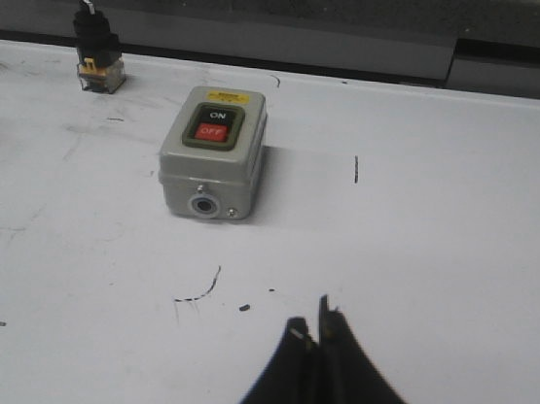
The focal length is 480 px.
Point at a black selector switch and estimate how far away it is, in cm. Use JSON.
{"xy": [98, 52], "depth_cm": 42.1}
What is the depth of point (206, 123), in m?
0.32
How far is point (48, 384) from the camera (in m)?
0.23
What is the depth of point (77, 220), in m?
0.32
